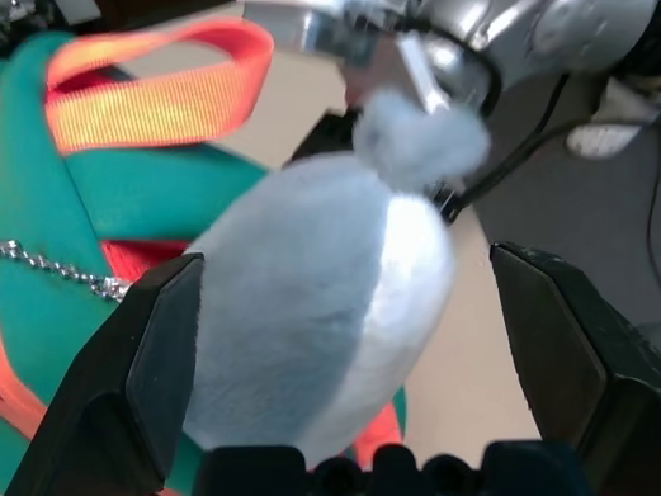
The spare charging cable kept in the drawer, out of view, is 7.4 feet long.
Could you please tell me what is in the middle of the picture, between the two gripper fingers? It is a soft, fuzzy grey and white plush object.
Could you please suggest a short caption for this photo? Robot gripper above a cluttered table
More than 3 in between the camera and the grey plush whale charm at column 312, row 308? yes
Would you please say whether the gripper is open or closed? It is open.
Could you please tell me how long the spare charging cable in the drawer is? The spare charging cable is 7.4 feet long.
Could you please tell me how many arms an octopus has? Eight arms
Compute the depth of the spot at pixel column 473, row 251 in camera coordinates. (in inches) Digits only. 14.8
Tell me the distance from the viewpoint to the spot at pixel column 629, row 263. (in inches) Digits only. 49.8
